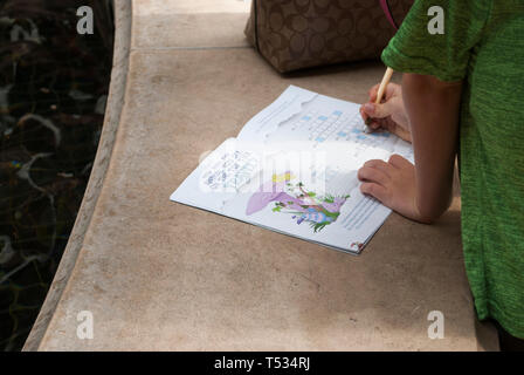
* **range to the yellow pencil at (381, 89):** 1.2 meters
